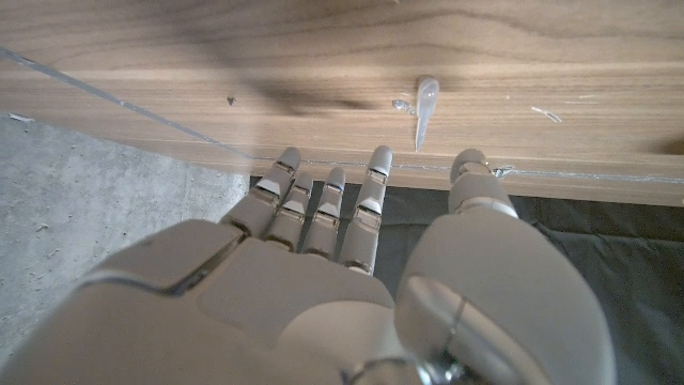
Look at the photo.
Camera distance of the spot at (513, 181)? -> About 16.7in.
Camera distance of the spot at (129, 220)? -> About 17.7in.
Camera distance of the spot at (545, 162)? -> About 11.3in.
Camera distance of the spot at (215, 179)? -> About 25.8in.
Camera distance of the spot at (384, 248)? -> About 25.8in.
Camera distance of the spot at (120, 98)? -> About 8.6in.
